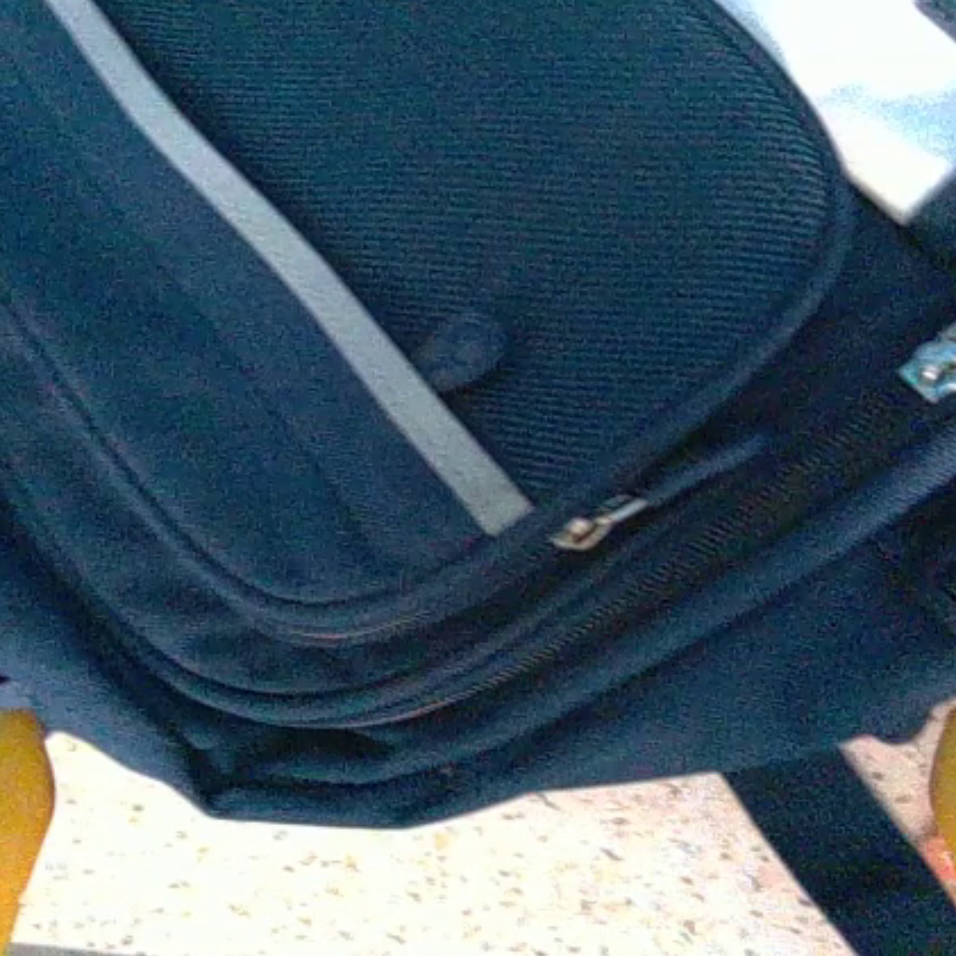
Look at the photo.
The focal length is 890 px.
Is the gripper currently to the right of the backpack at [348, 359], so that it must move left?
1) Yes
2) No
1)

left or right of the jaws: the black strap at [814, 807]
1) left
2) right
2)

Estimate depth: the backpack.
1) 15 inches
2) 7 inches
3) 3 inches
4) 2 inches
2)

As viewed from the wrist camera, by how much is the black strap at [814, 807] above or below the gripper's line?
1) up by 3 inches
2) down by 3 inches
2)

